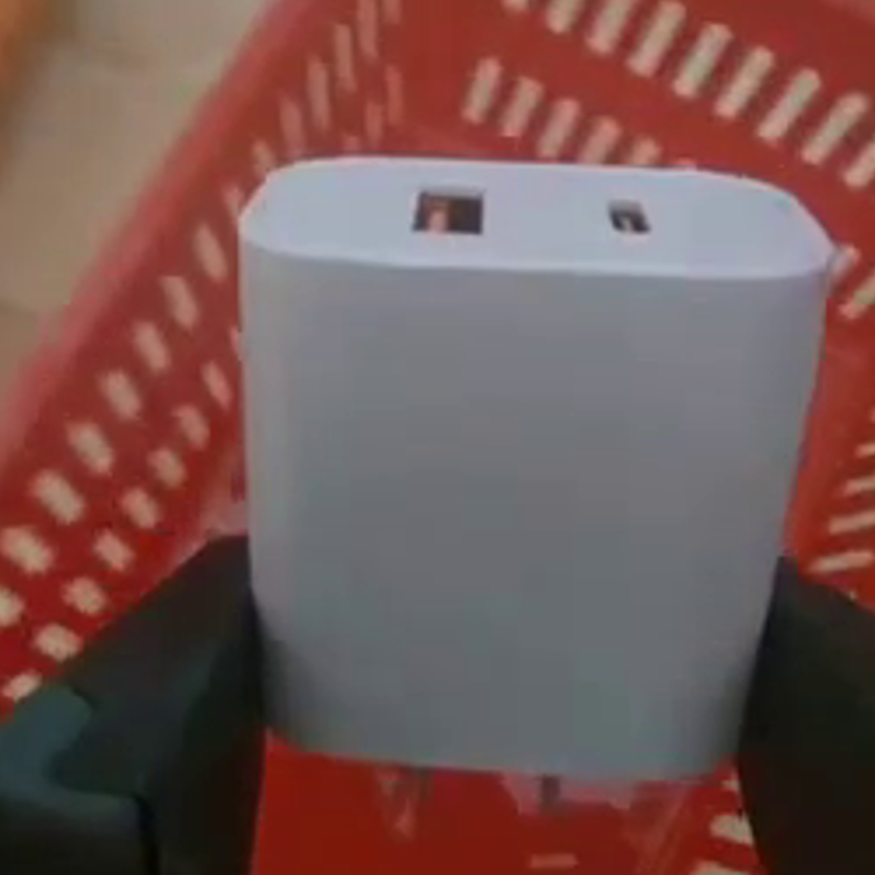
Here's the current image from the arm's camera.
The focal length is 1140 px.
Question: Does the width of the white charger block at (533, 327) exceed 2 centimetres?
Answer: yes

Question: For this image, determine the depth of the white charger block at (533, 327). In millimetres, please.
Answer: 76 millimetres

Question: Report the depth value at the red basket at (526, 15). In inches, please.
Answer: 6.5 inches

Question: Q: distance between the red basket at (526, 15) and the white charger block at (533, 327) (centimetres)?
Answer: 10.2 centimetres

